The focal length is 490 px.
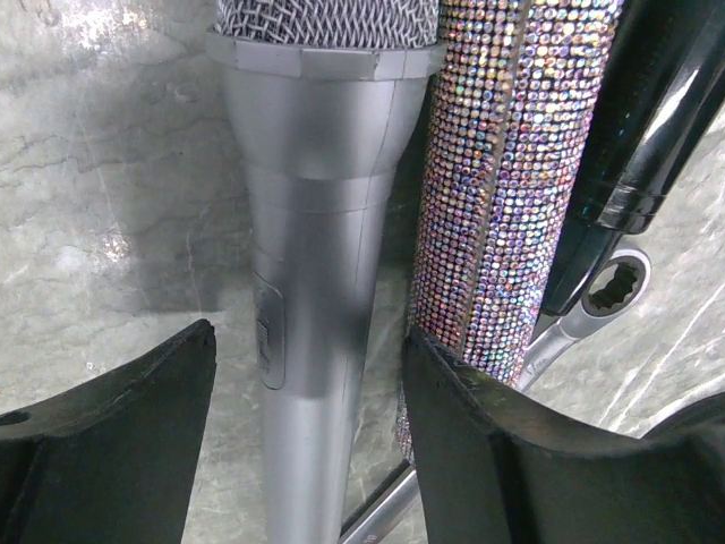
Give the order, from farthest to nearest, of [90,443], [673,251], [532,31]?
[673,251], [532,31], [90,443]

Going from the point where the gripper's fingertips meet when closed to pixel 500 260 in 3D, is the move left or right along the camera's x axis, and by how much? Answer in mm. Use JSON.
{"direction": "right", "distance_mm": 51}

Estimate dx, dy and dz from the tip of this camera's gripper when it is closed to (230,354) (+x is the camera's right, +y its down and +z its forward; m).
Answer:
(-0.030, 0.010, 0.019)

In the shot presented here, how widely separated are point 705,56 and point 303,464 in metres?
0.156

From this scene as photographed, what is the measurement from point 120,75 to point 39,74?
0.062ft

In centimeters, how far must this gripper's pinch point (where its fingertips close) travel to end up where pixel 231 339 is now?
3.3

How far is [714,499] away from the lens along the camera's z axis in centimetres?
3.6

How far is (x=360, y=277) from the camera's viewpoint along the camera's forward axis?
121mm

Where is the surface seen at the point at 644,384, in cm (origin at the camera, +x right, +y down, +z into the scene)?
(13.2, 5.3, 23.8)

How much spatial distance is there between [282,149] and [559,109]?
6.1 cm

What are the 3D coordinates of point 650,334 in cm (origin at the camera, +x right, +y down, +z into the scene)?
(12.6, 2.8, 22.1)

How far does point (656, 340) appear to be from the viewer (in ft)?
0.734

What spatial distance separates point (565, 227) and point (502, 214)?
0.043 m

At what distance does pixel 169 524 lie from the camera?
103 mm

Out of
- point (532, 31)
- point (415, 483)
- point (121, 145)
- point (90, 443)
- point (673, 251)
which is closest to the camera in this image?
point (90, 443)

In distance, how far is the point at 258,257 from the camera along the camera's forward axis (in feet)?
0.395

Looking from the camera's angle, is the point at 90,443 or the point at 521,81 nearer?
the point at 90,443

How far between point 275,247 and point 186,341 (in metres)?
0.033

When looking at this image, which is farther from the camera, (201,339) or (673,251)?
(673,251)

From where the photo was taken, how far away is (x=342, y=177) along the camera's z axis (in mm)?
102

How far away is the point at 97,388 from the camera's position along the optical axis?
88 millimetres

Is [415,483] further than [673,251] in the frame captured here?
Yes

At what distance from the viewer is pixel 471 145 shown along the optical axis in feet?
0.376

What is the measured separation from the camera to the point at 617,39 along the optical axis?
13.6 cm

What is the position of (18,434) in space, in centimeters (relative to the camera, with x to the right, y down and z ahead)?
(-4.5, 2.1, 6.1)

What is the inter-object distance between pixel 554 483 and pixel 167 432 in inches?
3.11

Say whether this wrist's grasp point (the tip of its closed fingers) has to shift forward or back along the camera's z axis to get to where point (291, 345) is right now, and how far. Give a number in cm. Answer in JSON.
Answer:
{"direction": "back", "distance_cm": 2.2}
